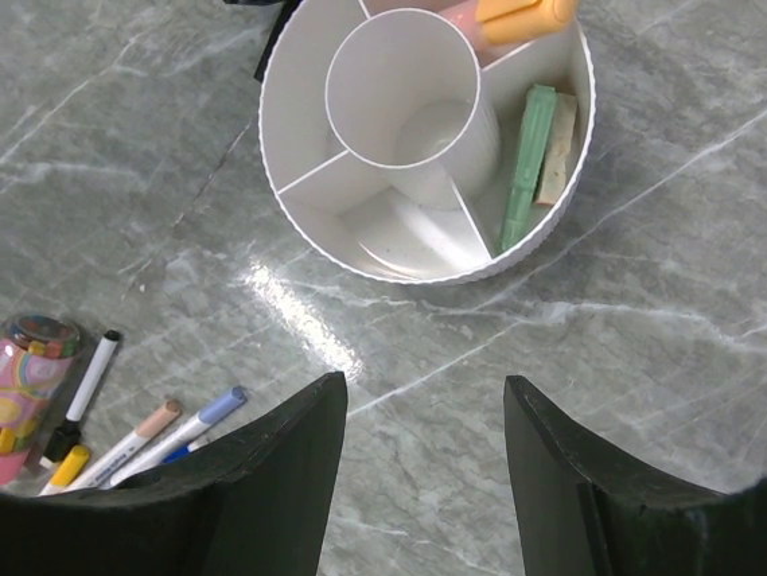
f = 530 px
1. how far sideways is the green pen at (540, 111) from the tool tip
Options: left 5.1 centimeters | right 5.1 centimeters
right 5.1 centimeters
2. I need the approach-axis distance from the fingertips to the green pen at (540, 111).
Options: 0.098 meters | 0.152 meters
0.152 meters
